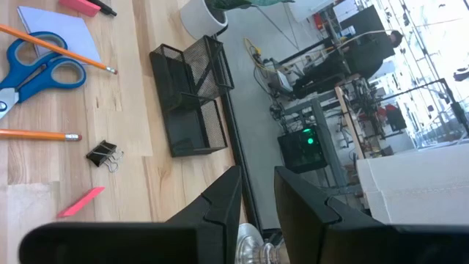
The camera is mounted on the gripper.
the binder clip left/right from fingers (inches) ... left 7
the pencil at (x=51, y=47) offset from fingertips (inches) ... left 9; up 2; forward 8
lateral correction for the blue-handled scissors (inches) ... left 10
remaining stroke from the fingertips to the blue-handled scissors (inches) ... 6
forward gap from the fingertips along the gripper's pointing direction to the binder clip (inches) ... 7
